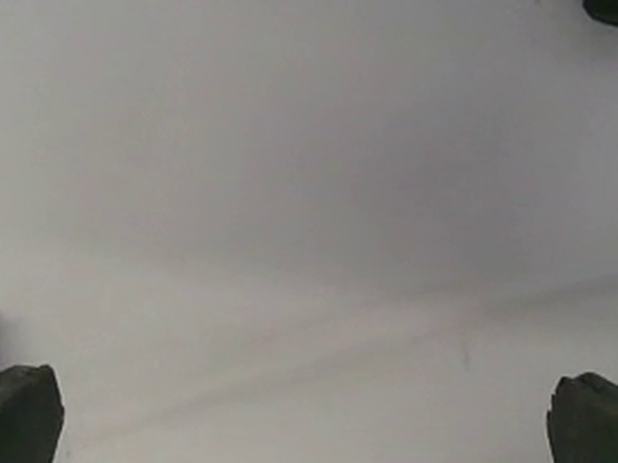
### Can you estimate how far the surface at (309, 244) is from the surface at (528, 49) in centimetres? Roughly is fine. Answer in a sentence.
From the surface at (528, 49) to the surface at (309, 244) it is 7 cm.

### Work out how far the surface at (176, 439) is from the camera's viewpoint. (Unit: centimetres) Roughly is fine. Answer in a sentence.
From the viewpoint of this photo, the surface at (176, 439) is 23 cm away.

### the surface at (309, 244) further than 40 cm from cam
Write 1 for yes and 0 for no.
0

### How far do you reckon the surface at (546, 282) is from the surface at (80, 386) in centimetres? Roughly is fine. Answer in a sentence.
The surface at (546, 282) and the surface at (80, 386) sit about 13 cm from each other.

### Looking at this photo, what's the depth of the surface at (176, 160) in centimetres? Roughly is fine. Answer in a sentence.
The surface at (176, 160) sits 23 cm from the camera.

